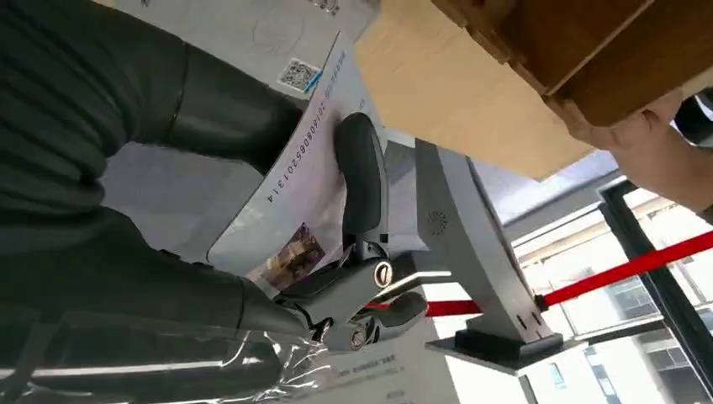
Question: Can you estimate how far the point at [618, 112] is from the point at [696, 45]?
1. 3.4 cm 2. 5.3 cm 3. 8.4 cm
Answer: 1.

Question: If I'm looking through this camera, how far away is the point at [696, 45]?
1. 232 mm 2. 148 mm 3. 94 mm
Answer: 2.

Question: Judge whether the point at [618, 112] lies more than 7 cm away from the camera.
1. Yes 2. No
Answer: 1.

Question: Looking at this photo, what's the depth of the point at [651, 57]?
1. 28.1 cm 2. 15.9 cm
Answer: 2.

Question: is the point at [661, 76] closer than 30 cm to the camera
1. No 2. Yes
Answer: 2.

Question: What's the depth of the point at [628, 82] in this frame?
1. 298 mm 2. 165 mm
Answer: 2.

